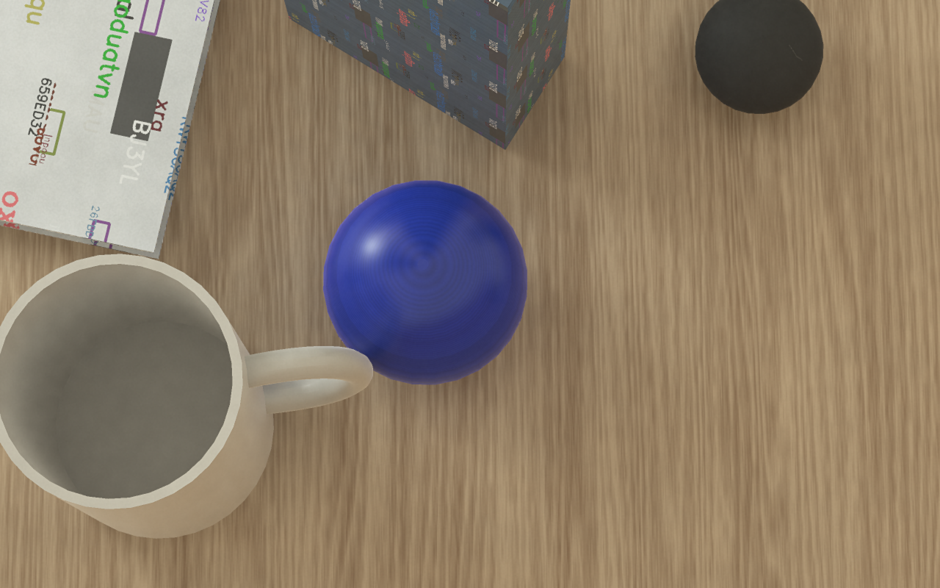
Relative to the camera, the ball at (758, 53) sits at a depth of 880 mm.
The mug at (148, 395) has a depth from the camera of 901 mm.
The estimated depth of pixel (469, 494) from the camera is 899 mm.
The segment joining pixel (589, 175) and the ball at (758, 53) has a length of 75 mm.
